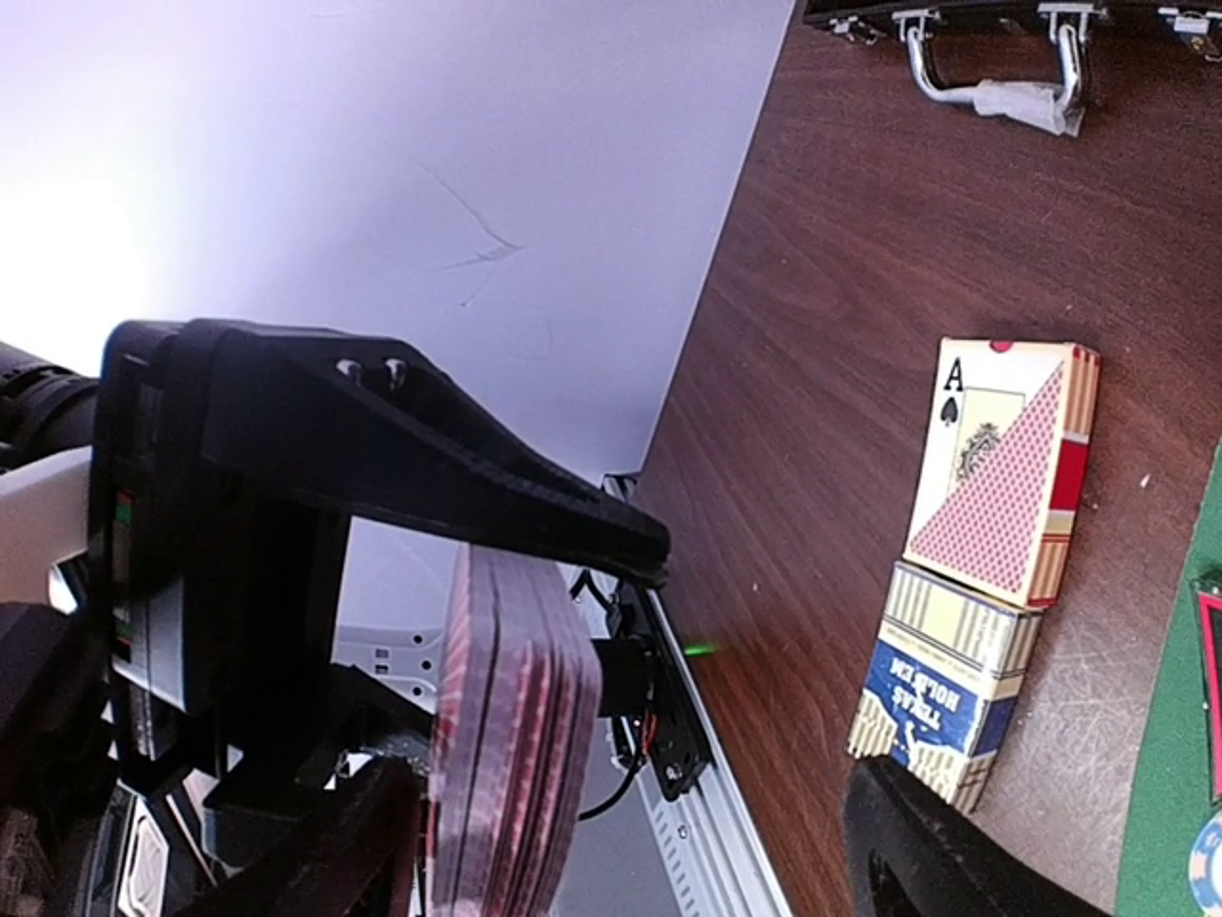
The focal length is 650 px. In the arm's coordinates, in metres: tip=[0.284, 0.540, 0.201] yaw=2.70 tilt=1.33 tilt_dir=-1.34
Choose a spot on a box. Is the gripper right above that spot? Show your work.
Box: at (951, 650)
Spot straight below the gripper: (1145, 703)
Error right in the picture ≈ -0.067 m
Error up in the picture ≈ 0.035 m
Picture right, in the arm's axes = (cos(yaw), sin(yaw)) = (cos(2.70), sin(2.70)) = (-0.904, 0.427)
Picture up, in the arm's axes = (-sin(yaw), cos(yaw)) = (-0.427, -0.904)
Move = error right · picture right + error up · picture up = -0.067 · (-0.904, 0.427) + 0.035 · (-0.427, -0.904) = (0.046, -0.060) m
New position = tip + move = (0.284, 0.540) + (0.046, -0.060) = (0.330, 0.480) m
Distance to move = √(0.046² + (-0.060)²) = 0.076 m
Lined up (within 0.02 m)? 0.076 ≥ 0.02, so no
